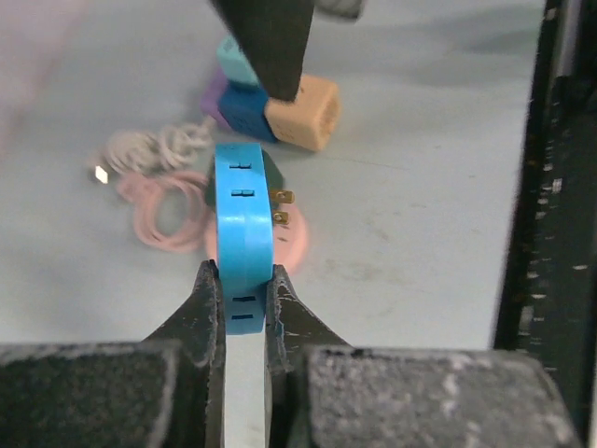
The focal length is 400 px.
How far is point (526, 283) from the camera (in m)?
0.33
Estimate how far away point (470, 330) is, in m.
0.33
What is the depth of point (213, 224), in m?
0.45
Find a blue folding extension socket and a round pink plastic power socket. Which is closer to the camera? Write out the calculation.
Blue folding extension socket: pixel (245, 246), depth: about 11.7 cm
Round pink plastic power socket: pixel (292, 232), depth: about 38.4 cm
Depths: 11.7 < 38.4
Answer: blue folding extension socket
